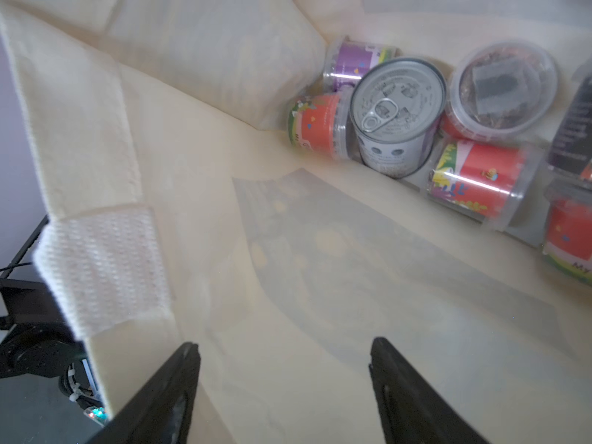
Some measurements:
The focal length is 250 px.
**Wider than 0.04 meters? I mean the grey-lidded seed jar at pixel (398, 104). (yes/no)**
yes

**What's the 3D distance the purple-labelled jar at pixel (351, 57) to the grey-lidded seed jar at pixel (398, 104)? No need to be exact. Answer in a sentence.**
The purple-labelled jar at pixel (351, 57) and the grey-lidded seed jar at pixel (398, 104) are 0.08 meters apart.

